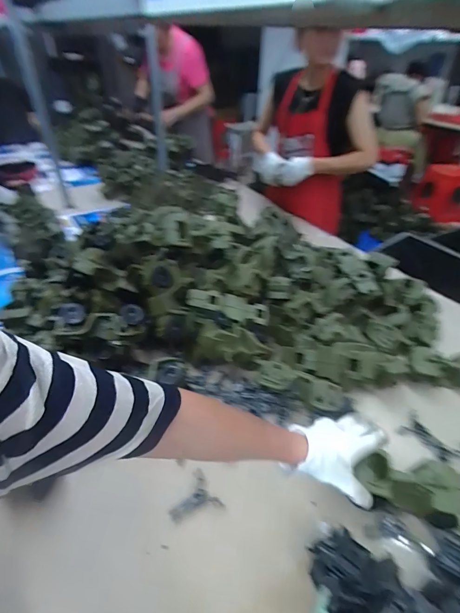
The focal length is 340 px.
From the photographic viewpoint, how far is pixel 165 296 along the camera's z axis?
71.4cm

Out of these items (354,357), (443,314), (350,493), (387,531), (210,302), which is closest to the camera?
(350,493)

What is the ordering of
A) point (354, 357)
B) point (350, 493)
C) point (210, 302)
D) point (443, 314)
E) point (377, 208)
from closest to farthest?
point (350, 493) < point (354, 357) < point (210, 302) < point (443, 314) < point (377, 208)

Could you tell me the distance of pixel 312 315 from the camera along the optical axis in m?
0.782

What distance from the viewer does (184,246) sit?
780mm

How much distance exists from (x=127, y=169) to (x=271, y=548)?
146.9 centimetres

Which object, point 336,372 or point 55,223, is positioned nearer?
point 336,372

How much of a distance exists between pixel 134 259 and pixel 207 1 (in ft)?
2.077

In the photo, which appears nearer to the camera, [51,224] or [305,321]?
[305,321]

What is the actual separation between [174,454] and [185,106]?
222.8 centimetres

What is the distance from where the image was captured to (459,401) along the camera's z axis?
71.5 cm

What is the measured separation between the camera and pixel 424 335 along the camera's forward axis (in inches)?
31.63

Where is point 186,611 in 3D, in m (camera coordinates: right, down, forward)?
(-0.059, 0.413, 0.463)

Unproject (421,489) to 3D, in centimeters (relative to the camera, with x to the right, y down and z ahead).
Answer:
(29.0, 27.6, 51.7)

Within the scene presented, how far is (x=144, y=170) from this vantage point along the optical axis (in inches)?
58.99

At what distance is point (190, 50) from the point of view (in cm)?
175.2

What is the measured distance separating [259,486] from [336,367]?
256mm

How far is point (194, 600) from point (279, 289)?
0.582m

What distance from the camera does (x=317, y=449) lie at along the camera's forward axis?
0.480m

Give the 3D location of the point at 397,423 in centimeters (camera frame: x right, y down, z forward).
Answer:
(32.9, 23.1, 67.4)

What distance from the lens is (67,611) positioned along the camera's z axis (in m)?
0.452

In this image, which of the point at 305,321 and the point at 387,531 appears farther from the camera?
the point at 305,321

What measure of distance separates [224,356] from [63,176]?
1.367 meters
